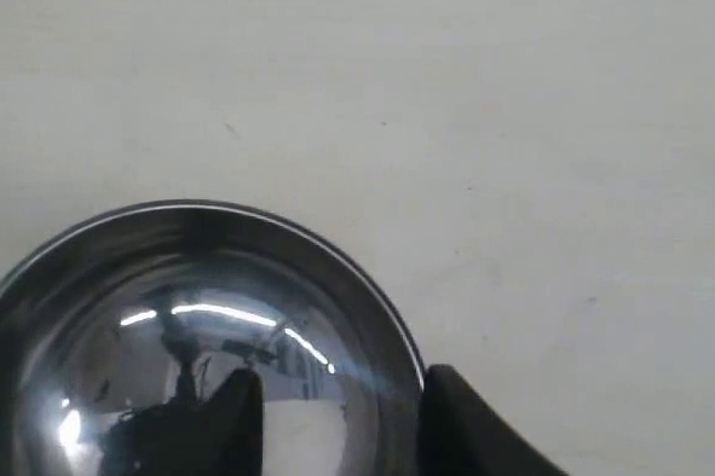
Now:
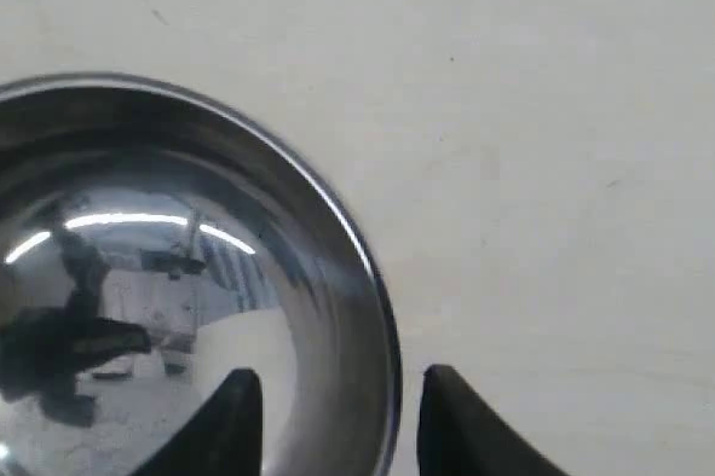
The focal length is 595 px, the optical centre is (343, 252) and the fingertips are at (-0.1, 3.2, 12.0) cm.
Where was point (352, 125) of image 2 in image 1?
[386, 229]
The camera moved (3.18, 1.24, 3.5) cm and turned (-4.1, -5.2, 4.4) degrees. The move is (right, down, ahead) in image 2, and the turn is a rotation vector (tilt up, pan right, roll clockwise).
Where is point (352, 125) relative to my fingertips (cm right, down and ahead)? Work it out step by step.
Same point in image 1: (386, 229)
Lens distortion: small
Corrected for the turn = (386, 229) rotated by (4.1, 5.2, -4.4) degrees = (438, 180)
Shift in x = 438 - 352 = 86 px
Pixels from centre = 438 - 343 = 95 px
Depth = (focal length · move right - pixels from centre · move ahead) / shift = (595 · 3.18 - 95 · 3.5) / 86 = (1892.1 - 332.5) / 86 = 1559.6 / 86 = 18.1 cm
Right of the camera = (x - centre x) · depth / focal length = (352 - 343) · 18.1 / 595 = 0.3 cm
Down from the camera = (y - centre y) · depth / focal length = (125 - 252) · 18.1 / 595 = -3.9 cm
From the fingertips = (right, down, depth) - fingertips = (0.3, -3.9, 18.1) - (-0.1, 3.2, 12.0) = (0.4, -7.1, 6.1) cm
If I closed now, would that point be between the fingertips? no
